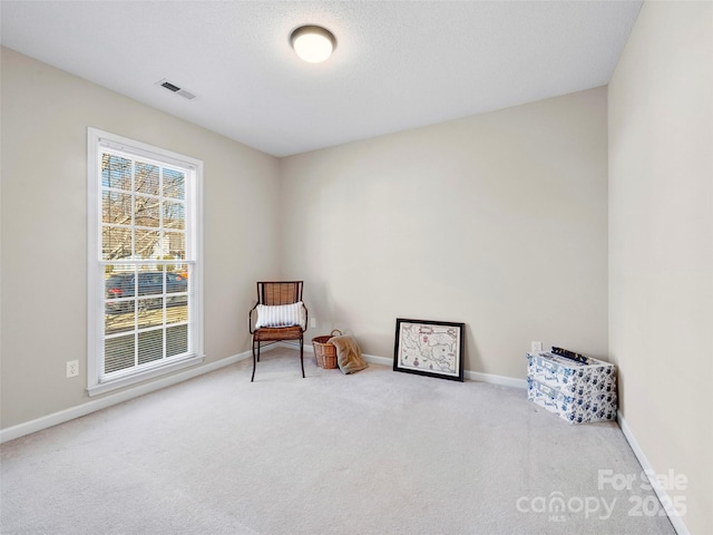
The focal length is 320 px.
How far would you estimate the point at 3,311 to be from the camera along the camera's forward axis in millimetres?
2100

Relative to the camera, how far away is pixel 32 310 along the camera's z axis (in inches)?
88.1

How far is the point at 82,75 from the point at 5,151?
80cm

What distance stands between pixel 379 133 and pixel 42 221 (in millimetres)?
3012

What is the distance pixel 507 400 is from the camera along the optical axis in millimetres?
2668

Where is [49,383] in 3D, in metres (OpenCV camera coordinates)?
(-2.20, 0.83, 2.32)

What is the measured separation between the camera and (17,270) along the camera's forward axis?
85.1 inches

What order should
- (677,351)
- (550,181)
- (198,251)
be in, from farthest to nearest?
(198,251), (550,181), (677,351)

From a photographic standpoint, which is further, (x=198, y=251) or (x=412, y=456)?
(x=198, y=251)

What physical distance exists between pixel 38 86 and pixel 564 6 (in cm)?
341

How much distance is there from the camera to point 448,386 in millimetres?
3006

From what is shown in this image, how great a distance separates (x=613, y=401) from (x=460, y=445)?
3.96 feet

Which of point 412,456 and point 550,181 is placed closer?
point 412,456

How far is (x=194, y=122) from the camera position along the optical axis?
327 centimetres

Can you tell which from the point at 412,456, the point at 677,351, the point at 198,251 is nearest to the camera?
the point at 677,351

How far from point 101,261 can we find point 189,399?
1.34 metres

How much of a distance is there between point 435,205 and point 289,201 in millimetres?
2005

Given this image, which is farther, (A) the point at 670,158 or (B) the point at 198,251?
(B) the point at 198,251

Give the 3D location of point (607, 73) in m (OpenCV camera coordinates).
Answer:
(1.89, -1.46, 2.43)

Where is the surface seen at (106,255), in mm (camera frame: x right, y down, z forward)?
(-2061, -96, 2666)

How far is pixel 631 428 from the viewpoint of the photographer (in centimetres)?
202

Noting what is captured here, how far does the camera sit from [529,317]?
2912 mm

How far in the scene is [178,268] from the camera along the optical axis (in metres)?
3.23
